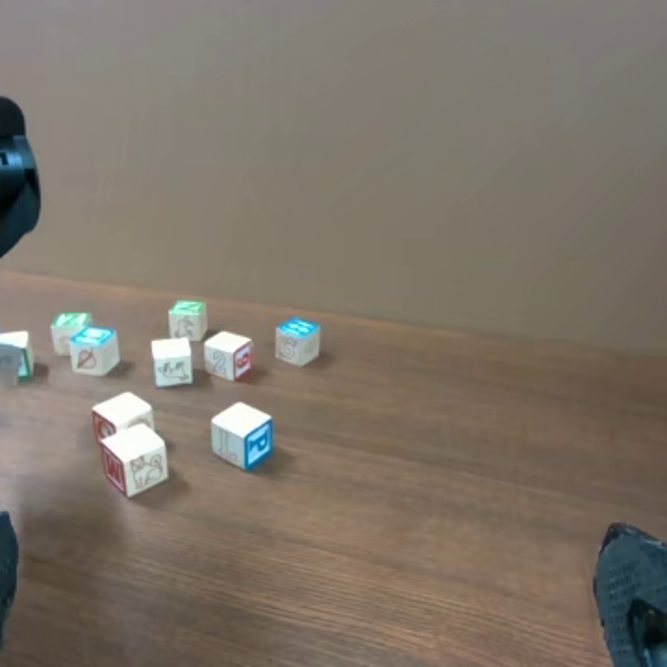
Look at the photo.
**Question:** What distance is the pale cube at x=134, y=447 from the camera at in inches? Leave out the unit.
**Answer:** 14.7

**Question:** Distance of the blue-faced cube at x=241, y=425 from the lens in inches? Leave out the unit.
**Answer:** 15.7

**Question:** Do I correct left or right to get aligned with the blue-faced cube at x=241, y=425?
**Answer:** left

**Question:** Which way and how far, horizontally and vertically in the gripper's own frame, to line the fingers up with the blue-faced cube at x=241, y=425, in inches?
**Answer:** left 1.8 and down 5.9

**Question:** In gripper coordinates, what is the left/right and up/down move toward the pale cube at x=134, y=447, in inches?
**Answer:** left 4.3 and down 5.9

